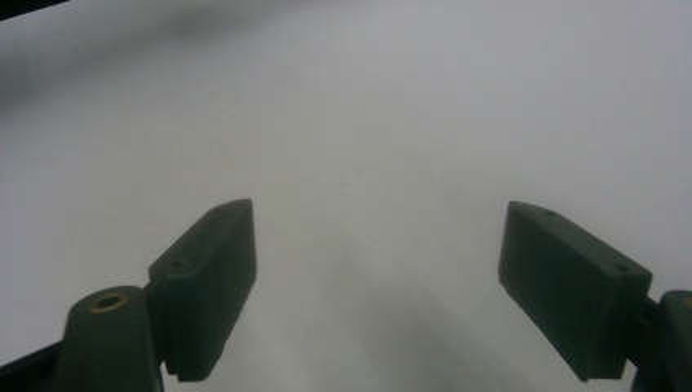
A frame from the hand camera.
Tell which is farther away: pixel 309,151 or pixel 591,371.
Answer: Pixel 309,151.
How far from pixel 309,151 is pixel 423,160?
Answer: roughly 62 millimetres
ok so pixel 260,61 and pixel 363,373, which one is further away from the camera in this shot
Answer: Pixel 260,61 is farther.
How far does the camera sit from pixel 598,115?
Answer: I'd say 191 millimetres.
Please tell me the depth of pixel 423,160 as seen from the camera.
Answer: 185 millimetres from the camera.
